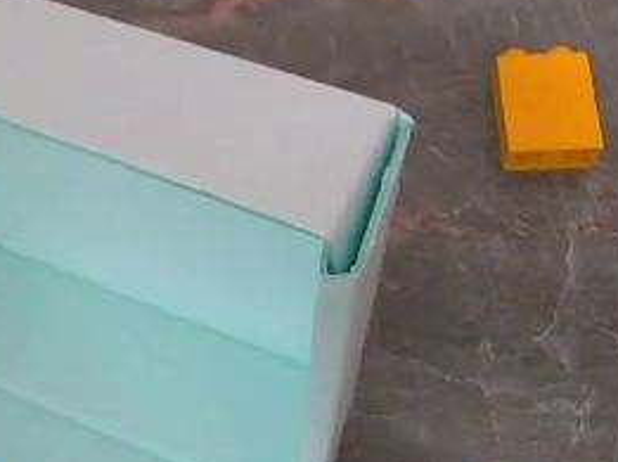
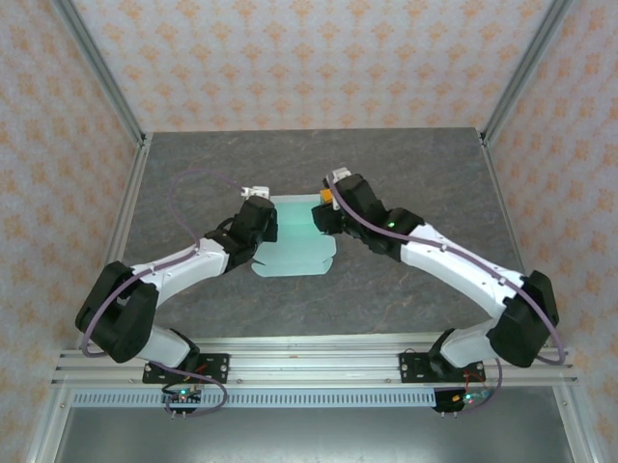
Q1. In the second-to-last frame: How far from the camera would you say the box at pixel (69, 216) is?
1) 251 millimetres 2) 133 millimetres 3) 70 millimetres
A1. 1

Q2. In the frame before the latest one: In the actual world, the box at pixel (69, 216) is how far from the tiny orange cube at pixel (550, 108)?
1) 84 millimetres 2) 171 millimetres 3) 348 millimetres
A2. 2

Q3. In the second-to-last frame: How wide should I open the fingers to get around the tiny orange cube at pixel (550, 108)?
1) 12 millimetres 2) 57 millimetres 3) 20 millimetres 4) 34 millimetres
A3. 4

